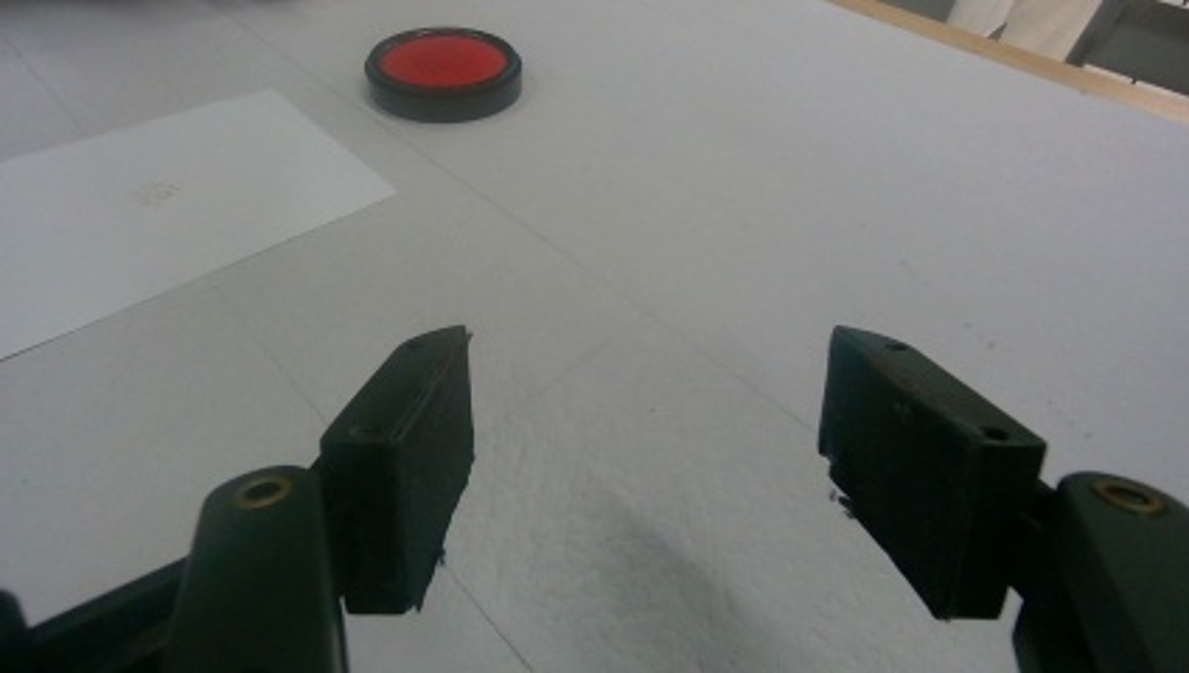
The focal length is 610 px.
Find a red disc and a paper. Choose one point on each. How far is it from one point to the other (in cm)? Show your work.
Red disc: pixel (436, 63), depth ≈ 27.0 cm
Paper: pixel (155, 203), depth ≈ 21.1 cm
Difference across the image ≈ 11.2 cm
Depth difference = 27.0 - 21.1 = 5.9 cm
Distance = sqrt(difference across the image^2 + depth difference^2) = sqrt(11.2^2 + 5.9^2) = 12.7 cm
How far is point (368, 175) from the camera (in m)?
0.230
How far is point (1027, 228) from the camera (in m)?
0.231
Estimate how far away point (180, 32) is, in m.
0.302
